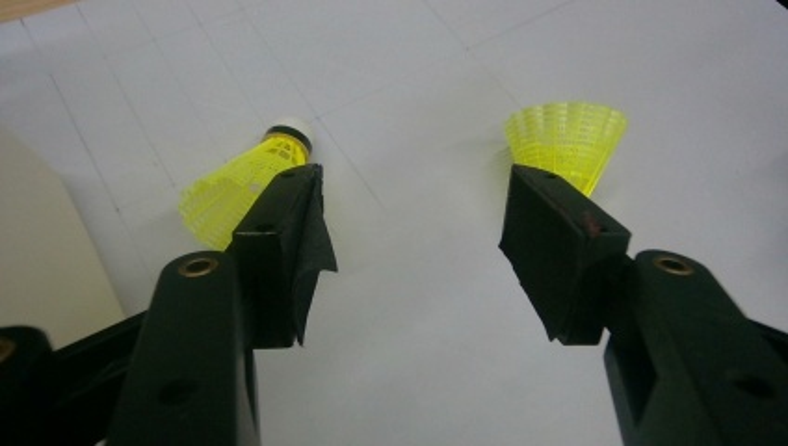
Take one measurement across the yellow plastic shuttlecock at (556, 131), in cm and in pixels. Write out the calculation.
Real span: about 5.4 cm
Edges: (516, 113), (610, 156)
Span in pixels = sqrt((610 - 516)^2 + (156 - 113)^2) = 103 px
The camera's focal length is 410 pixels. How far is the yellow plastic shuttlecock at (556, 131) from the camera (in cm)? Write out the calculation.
Depth = focal length * real span / span in pixels = 410 * 5.4 / 103 = 21.5 cm
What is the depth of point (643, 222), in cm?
24.8
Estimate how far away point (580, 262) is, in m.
0.079
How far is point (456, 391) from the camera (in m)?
0.198
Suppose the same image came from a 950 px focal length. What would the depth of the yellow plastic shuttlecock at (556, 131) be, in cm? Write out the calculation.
Depth = focal length * real span / span in pixels = 950 * 5.4 / 103 = 49.8 cm
